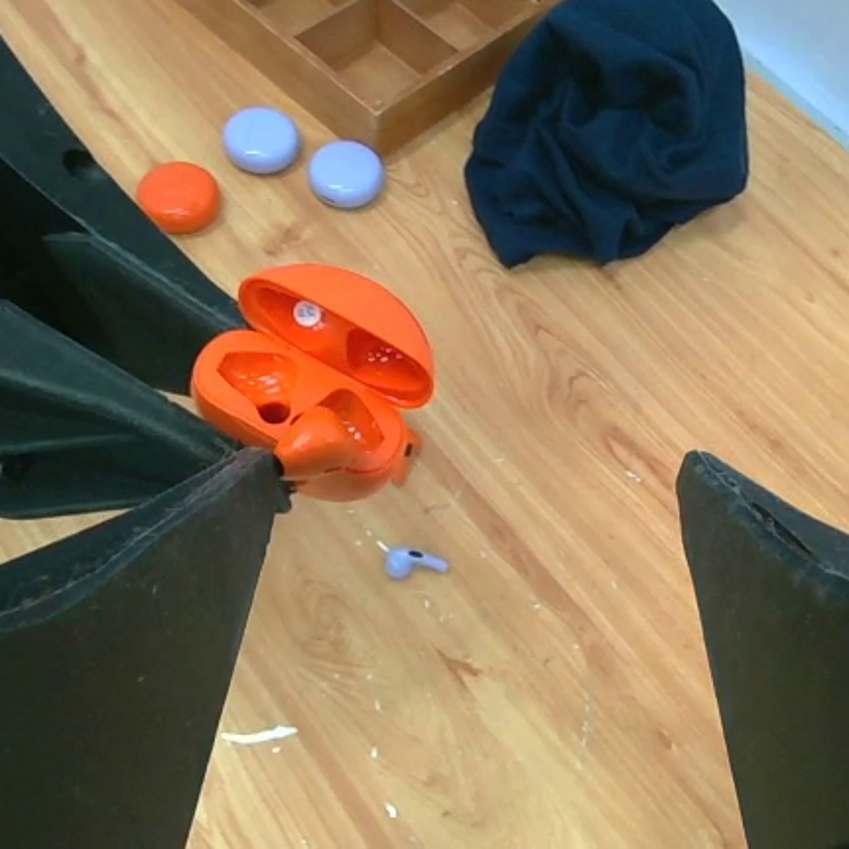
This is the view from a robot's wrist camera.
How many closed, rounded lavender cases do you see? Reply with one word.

Two

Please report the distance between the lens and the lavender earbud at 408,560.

About 40.2 centimeters.

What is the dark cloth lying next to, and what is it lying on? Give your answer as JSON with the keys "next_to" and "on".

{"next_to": "wooden compartment tray", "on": "wood-grain surface"}

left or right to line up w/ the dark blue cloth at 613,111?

Right.

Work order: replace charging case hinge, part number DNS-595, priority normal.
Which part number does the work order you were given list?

DNS-595

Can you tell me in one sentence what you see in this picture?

Dark gripper fingers are around an open orange earbud case on a wood-grain surface, with a loose lavender earbud, some closed rounded cases, a dark blue cloth and a wooden compartment tray nearby.

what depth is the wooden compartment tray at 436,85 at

About 52.5 centimeters.

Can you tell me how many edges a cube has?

Twelve edges

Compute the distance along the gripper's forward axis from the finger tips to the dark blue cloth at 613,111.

About 35.8 centimeters.

